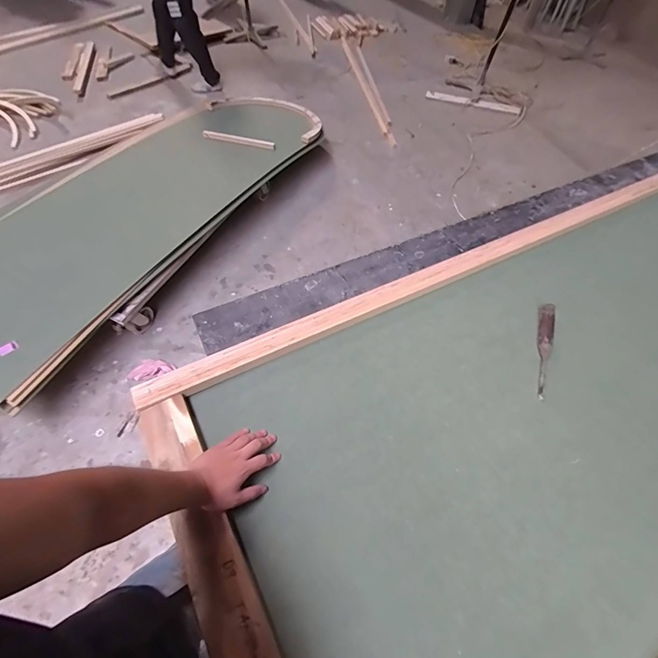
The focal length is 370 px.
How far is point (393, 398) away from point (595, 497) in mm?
376

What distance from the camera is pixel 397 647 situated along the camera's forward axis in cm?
50.9

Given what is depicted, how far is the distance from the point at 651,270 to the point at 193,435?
121.9 cm

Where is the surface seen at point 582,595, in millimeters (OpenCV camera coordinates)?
(379, 397, 547)

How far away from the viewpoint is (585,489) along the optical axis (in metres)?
0.637

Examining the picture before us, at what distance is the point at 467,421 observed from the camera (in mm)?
692

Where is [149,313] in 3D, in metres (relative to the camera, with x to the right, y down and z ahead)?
(-0.803, -0.071, 1.642)

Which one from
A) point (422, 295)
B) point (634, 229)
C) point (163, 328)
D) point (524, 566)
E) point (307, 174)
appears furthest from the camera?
point (307, 174)

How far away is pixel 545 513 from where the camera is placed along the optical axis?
0.601m

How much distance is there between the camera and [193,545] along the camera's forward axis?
1.772 feet

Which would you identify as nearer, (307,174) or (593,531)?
(593,531)

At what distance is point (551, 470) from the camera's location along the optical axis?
2.143 ft

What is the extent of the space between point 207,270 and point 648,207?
1.738 m

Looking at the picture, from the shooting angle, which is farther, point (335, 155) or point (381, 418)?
point (335, 155)

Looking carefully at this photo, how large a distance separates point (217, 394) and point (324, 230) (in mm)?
1518

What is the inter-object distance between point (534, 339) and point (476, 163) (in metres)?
2.124

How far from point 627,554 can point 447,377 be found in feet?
1.254

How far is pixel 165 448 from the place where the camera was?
624 mm

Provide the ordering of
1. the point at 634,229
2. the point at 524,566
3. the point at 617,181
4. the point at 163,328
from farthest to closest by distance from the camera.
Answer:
1. the point at 163,328
2. the point at 617,181
3. the point at 634,229
4. the point at 524,566

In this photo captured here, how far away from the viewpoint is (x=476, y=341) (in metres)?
0.798

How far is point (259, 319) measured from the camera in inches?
32.26

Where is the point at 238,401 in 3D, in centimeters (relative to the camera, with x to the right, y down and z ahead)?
(-17.3, 13.9, 70.4)

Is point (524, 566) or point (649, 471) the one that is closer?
point (524, 566)
